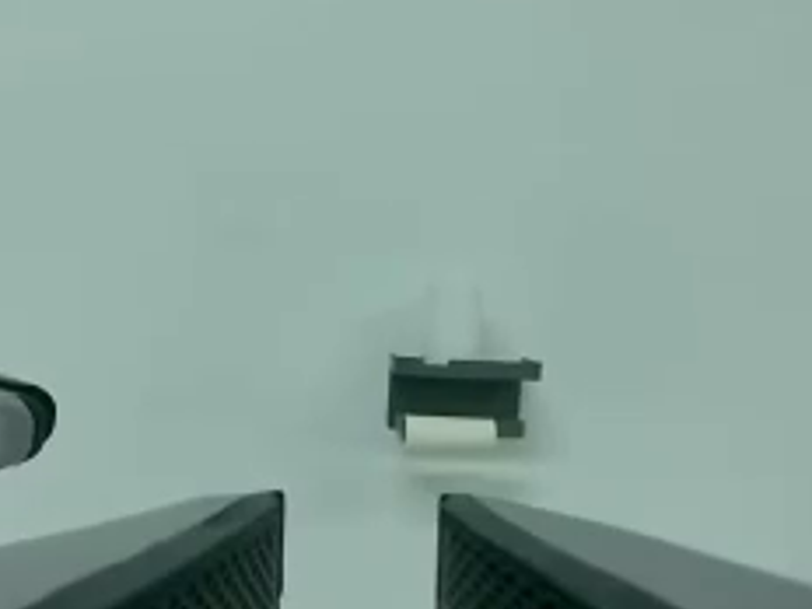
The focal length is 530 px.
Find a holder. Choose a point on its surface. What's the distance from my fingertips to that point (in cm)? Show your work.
Where the fingertips would meet: at (327, 489), depth ≈ 10.7 cm
Holder: at (463, 397), depth ≈ 63.9 cm
Ahead = object depth - fingertip depth = 63.9 - 10.7 = 53.2 cm
Right of the fingertips ≈ 13.6 cm
Down from the fingertips ≈ 14.3 cm
Total distance = sqrt(ahead^2 + right^2 + down^2) = sqrt(53.2^2 + 13.6^2 + 14.3^2) = 56.7 cm
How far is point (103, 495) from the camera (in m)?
0.628
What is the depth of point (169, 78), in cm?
73.8
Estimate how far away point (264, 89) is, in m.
0.730
